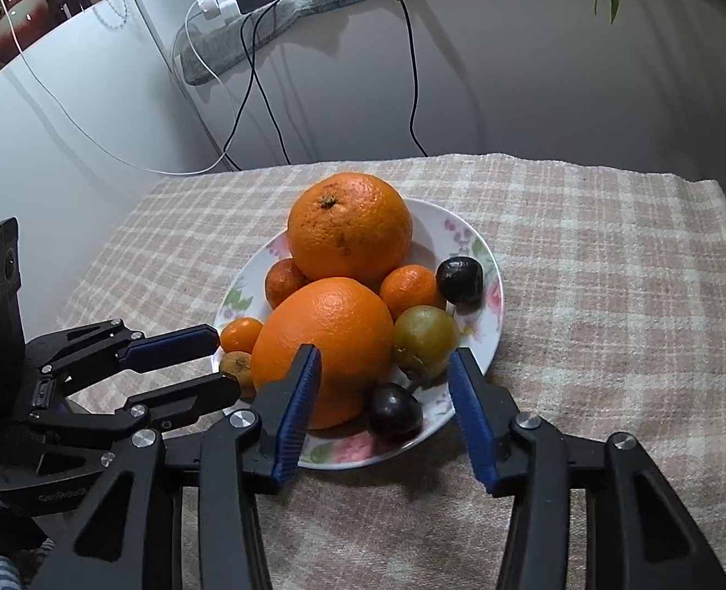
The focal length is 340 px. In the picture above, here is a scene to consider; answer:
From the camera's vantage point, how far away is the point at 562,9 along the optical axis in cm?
21.3

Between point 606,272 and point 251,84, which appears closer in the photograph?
point 606,272

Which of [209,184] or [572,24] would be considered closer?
[572,24]

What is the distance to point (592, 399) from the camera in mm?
139

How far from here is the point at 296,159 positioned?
0.583 meters

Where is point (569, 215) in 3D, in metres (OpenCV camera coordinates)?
(0.151, -0.056, 0.211)

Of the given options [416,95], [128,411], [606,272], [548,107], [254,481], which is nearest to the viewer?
[254,481]

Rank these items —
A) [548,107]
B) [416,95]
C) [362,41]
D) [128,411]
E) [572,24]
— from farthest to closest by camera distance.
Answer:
1. [416,95]
2. [362,41]
3. [548,107]
4. [572,24]
5. [128,411]

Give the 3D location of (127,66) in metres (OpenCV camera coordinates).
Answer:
(-0.442, -0.401, 0.400)

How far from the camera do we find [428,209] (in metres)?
0.211

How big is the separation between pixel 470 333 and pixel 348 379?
0.064 m

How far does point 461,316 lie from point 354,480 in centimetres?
10.3

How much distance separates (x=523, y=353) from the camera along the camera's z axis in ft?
0.556

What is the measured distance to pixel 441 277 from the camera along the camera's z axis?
16.7 cm

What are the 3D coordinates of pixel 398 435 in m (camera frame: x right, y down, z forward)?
(0.014, 0.058, 0.132)

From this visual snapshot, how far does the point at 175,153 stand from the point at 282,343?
612mm

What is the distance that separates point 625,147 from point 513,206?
0.259 m

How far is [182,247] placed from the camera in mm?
352

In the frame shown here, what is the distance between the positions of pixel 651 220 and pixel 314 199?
24.1 cm

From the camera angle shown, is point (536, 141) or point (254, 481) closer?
point (254, 481)

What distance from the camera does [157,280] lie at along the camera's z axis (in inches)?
13.08

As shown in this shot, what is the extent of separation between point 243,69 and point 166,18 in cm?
25.5

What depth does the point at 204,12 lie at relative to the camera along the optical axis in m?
0.350
